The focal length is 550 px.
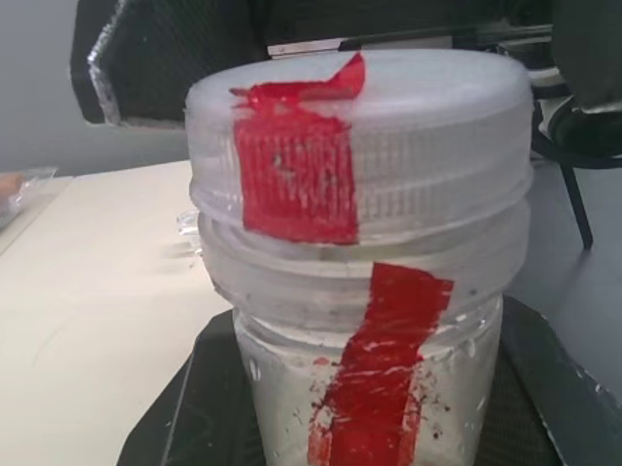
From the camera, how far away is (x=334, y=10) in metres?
0.102

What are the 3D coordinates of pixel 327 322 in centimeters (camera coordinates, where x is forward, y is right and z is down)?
(5.7, 0.2, 0.9)

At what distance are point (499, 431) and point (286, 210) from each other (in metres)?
0.038

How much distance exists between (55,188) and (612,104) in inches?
24.63

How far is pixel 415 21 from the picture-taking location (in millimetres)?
101

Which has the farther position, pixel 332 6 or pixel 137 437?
pixel 332 6

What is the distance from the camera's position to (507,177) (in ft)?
0.184

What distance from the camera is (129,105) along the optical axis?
0.206ft

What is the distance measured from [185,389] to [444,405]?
0.099 feet

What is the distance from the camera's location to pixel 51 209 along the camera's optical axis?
55.2 cm

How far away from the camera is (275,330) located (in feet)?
0.196

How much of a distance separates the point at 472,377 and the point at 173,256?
1.283ft

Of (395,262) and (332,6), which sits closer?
(395,262)

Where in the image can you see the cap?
(360, 147)

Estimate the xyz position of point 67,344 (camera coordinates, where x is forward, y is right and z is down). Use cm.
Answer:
(34.5, -15.4, 7.1)

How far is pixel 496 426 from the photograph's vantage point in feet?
0.219

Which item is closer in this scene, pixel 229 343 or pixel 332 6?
pixel 229 343

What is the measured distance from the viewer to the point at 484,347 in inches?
2.41
